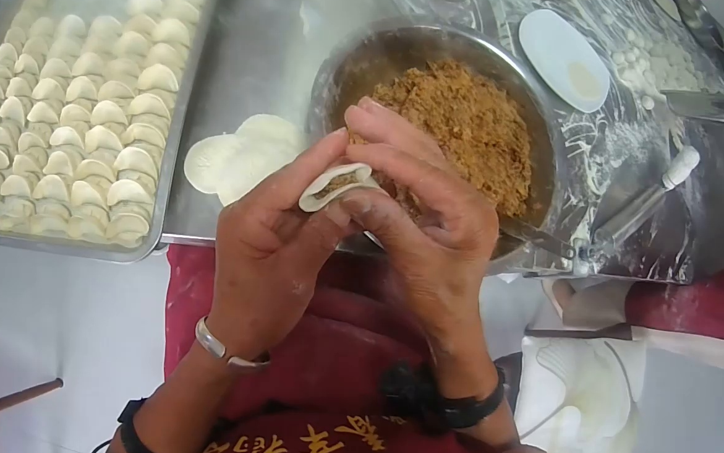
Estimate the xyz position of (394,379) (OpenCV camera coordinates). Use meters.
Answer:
(0.029, 0.124, 0.294)

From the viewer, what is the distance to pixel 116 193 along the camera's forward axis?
1.114 ft

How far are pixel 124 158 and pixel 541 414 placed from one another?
2.312 feet

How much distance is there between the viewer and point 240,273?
0.638 feet

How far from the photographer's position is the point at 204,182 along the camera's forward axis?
1.249 feet

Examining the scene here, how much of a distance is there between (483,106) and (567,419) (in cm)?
53.7

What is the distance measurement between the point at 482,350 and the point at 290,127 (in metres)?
0.301

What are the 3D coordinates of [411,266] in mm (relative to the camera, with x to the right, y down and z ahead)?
(28, 22, 214)

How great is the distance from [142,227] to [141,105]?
0.476ft

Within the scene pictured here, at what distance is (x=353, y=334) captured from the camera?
0.388 m

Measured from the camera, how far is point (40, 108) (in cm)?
32.7

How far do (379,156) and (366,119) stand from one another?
0.091 feet

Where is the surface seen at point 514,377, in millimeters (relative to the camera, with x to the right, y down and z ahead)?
(293, 270, 630)

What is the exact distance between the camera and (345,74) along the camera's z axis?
0.376m

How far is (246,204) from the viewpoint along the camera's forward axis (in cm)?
19.9

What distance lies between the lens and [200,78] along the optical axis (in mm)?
388

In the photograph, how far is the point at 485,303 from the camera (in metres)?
1.237
